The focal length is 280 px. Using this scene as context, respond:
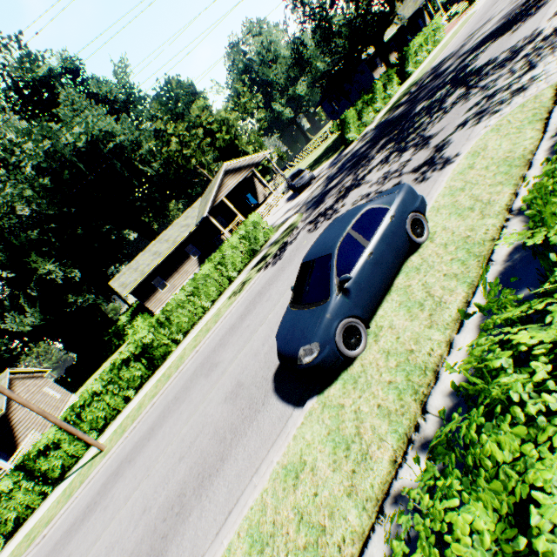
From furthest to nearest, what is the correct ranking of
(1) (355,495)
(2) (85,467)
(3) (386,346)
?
(2) (85,467) → (3) (386,346) → (1) (355,495)

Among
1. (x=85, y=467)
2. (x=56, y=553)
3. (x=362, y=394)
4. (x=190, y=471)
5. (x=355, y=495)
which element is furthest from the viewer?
(x=85, y=467)

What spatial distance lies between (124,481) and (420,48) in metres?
41.5

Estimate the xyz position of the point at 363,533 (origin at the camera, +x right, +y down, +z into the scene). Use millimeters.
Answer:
(953, 2868, 3127)

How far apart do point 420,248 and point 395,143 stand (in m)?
10.6

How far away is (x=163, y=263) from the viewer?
3006 centimetres

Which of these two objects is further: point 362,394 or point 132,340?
point 132,340

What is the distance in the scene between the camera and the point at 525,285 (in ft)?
12.7

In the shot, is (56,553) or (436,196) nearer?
(436,196)

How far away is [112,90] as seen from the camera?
45125 millimetres

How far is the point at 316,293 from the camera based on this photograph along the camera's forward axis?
554cm

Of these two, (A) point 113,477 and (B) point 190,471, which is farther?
(A) point 113,477

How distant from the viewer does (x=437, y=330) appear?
4352 millimetres

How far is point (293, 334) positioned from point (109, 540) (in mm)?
7077

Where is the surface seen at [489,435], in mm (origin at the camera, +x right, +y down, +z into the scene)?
(1035, 771, 1366)

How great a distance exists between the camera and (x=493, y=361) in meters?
1.62

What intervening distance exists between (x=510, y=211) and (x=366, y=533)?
5.53m

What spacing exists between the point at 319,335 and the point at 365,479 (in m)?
2.10

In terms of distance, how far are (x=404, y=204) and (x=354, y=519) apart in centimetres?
560

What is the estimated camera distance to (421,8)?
4597 cm

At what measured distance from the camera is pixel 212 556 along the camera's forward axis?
430 cm

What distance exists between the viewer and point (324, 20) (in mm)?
25766

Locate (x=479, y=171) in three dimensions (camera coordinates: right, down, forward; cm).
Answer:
(485, -259, 671)
